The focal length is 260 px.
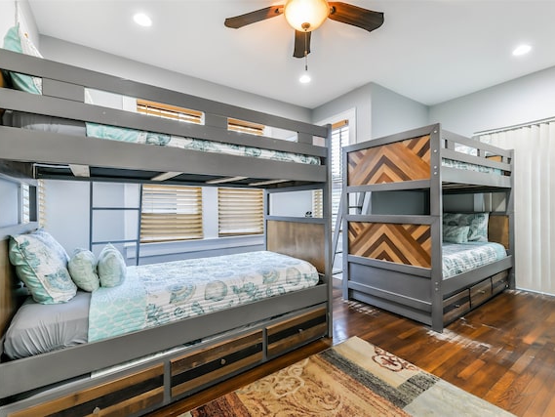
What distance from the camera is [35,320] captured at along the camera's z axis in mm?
1231

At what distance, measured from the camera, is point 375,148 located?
282 cm

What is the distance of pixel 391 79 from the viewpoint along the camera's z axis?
3465mm

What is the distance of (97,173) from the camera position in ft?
6.97

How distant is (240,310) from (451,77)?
3844 millimetres

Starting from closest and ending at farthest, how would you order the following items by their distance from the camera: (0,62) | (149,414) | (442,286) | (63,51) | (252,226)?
(0,62) → (149,414) → (442,286) → (63,51) → (252,226)

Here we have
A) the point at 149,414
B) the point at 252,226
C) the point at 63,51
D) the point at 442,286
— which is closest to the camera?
the point at 149,414

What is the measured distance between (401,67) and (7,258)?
12.9ft

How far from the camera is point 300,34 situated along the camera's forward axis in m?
2.18

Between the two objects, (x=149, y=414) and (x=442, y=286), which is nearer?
(x=149, y=414)

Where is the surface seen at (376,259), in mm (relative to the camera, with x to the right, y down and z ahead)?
(1079, 547, 2781)

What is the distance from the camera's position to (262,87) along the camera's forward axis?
377 cm

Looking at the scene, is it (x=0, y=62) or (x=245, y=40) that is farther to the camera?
(x=245, y=40)

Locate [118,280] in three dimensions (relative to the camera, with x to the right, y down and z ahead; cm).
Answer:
(-99, 45, 166)

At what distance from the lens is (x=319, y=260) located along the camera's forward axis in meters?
2.30

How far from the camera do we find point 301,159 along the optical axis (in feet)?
6.74

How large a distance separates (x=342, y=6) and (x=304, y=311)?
2290 millimetres

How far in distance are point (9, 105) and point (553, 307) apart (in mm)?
4704

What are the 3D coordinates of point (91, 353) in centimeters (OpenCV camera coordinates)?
(-90, 70, 130)

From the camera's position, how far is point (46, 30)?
2.58 meters

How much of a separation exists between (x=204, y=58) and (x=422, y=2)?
7.32 ft

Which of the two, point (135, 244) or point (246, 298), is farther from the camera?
point (135, 244)

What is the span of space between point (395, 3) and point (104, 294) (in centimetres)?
300
